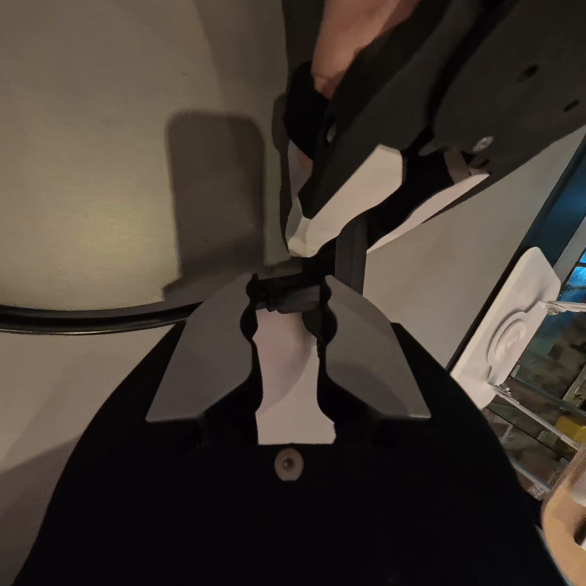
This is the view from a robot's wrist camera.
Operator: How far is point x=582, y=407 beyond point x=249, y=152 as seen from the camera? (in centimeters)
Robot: Subtracting the depth of point x=249, y=152 from that of point x=582, y=407 gives 338.1 cm.
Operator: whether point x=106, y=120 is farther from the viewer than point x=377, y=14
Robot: Yes.
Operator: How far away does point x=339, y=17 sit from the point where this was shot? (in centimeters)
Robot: Point x=339, y=17 sits 7.8 cm from the camera.
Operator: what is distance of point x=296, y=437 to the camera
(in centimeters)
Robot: From the lens, point x=296, y=437 is about 22.9 cm away.
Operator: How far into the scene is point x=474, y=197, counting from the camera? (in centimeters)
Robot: The camera sees point x=474, y=197 at a depth of 22.8 cm.
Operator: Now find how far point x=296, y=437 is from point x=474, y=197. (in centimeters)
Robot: A straight line from point x=474, y=197 to point x=296, y=437 would be 27.8 cm long.
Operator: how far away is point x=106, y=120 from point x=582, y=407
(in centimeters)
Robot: The straight-line distance between point x=582, y=407 and point x=106, y=120 is 568.9 cm.
